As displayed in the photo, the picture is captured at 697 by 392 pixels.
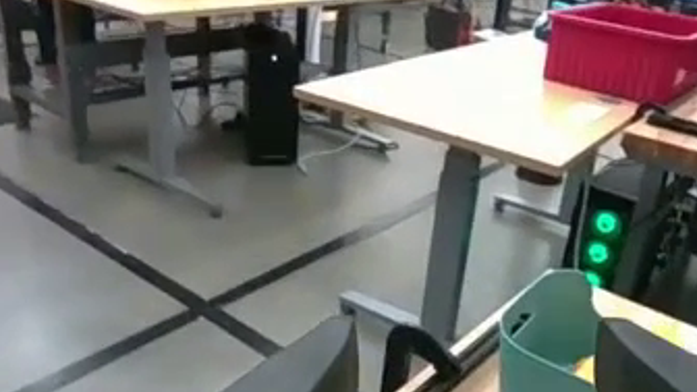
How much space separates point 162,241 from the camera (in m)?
2.74

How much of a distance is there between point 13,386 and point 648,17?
228.1cm

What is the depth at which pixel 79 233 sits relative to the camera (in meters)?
2.78

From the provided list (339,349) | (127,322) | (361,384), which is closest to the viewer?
(339,349)

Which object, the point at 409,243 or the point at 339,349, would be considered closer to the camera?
the point at 339,349

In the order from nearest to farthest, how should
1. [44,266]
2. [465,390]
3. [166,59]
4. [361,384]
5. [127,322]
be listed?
[465,390] → [361,384] → [127,322] → [44,266] → [166,59]

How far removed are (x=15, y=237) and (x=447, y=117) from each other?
186.3 cm

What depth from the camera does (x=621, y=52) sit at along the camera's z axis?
6.385 ft

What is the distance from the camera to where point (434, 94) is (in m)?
1.86

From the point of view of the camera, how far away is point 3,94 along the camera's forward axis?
423.4 centimetres

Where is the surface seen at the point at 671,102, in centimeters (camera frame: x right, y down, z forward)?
(95.0, -27.6, 189.8)

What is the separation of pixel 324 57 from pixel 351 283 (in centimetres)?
213.0

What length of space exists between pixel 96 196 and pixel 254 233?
0.75 m

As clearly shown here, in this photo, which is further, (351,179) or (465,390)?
(351,179)

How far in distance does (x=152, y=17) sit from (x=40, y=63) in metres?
1.43

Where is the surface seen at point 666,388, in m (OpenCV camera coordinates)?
(0.038, 0.023, 0.075)

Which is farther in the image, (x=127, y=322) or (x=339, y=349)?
(x=127, y=322)

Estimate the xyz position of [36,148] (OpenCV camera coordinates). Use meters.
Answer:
(-1.521, -0.227, 3.507)

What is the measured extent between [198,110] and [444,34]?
212.6 cm

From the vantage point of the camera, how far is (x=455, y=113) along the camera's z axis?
170.8 centimetres

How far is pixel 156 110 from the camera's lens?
3.01 metres

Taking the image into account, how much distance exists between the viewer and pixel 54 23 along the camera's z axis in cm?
334.9

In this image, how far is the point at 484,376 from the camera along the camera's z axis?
0.73 metres
